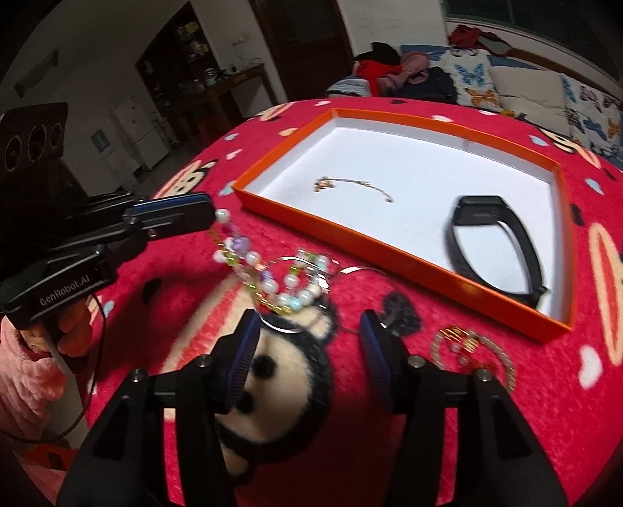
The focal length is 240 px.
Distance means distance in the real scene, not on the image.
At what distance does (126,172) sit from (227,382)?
186.63 inches

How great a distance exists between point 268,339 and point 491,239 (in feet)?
0.58

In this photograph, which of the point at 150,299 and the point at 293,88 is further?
the point at 293,88

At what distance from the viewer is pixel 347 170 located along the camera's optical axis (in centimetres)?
23.6

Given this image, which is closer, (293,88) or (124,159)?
(293,88)

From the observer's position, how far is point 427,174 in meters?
0.20

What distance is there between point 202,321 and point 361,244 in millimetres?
134

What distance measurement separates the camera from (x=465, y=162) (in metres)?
0.20

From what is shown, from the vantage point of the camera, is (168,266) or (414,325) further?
(168,266)

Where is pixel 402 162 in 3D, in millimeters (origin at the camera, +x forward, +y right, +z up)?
(223, 94, 96)

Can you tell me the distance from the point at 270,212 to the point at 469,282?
164 mm

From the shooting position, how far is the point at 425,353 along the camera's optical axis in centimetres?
11.7

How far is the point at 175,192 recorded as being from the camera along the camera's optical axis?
35.7cm

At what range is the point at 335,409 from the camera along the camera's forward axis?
0.361 ft

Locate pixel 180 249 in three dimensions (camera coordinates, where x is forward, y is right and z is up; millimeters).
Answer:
(241, -149, 5)

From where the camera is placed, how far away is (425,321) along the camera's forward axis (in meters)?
0.13

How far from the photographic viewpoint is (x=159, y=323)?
0.18 meters

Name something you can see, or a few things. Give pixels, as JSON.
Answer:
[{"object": "gold beaded bracelet", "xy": [470, 348]}, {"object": "beaded strand", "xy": [273, 273]}]
